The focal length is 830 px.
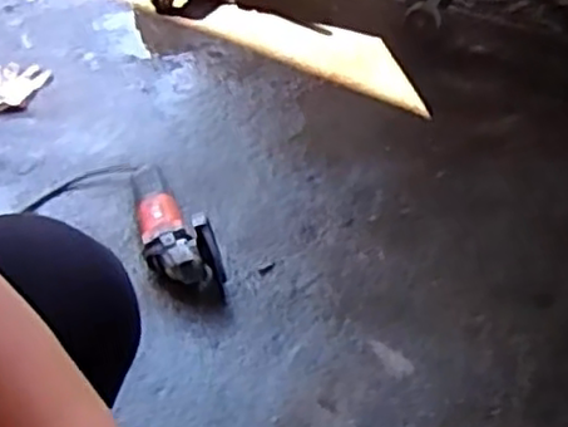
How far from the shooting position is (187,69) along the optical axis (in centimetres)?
164.2

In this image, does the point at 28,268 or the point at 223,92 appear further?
the point at 223,92

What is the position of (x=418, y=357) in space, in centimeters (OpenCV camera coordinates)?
(17.2, 18.4, 106.8)

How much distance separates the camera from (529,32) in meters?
1.903

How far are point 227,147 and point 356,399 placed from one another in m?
0.571

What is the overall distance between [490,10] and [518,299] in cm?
106.1

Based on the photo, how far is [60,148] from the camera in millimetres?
1381

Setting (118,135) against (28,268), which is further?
(118,135)

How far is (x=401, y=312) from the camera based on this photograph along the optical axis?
3.720 ft

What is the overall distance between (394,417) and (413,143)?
0.621 m

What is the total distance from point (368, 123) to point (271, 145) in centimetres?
19.7

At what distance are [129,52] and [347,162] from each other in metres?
0.559

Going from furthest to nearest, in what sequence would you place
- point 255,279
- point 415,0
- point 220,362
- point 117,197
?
1. point 415,0
2. point 117,197
3. point 255,279
4. point 220,362

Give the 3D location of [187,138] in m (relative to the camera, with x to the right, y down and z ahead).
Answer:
(-0.168, -0.130, 1.447)

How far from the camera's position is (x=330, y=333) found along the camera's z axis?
3.612 ft

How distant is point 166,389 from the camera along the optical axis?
40.07 inches

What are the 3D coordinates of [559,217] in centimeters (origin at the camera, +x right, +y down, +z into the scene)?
(42.9, 0.7, 129.6)

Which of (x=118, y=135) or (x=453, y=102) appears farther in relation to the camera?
(x=453, y=102)

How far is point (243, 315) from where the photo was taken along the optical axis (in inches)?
43.81

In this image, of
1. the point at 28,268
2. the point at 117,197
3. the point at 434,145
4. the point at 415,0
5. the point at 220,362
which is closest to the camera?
the point at 28,268

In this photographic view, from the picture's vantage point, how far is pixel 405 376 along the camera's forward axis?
104.2 centimetres

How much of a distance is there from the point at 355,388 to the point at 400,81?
78.6 centimetres

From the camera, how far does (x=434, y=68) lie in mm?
1695
